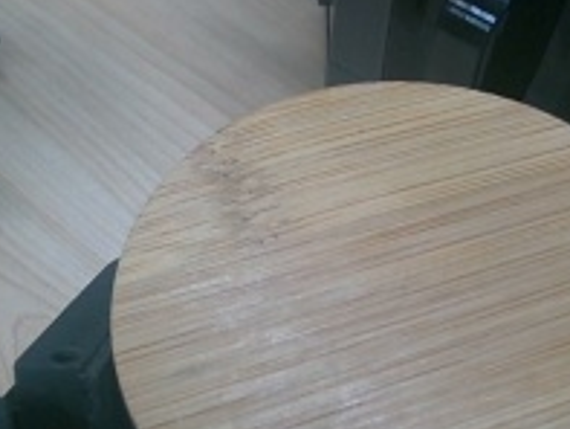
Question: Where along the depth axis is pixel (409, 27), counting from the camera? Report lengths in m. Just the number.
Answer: 0.193

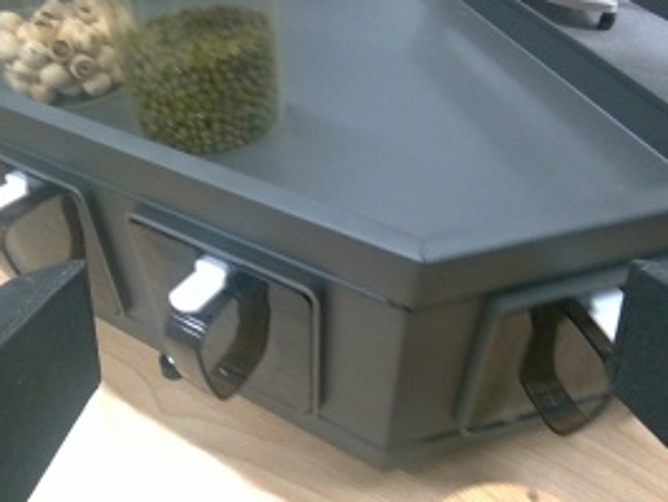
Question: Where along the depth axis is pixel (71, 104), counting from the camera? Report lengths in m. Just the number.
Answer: 0.242

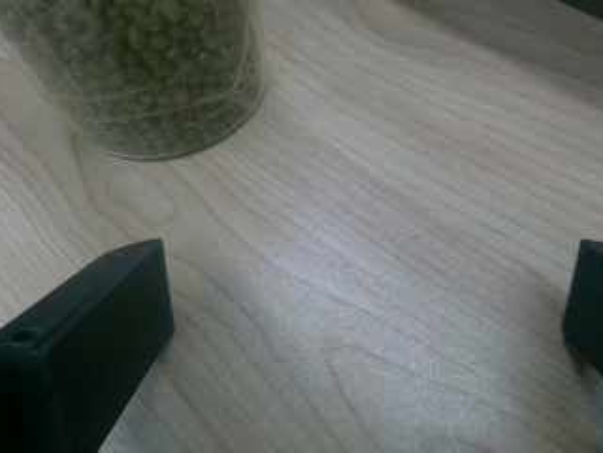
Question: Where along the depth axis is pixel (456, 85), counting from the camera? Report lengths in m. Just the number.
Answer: 0.100

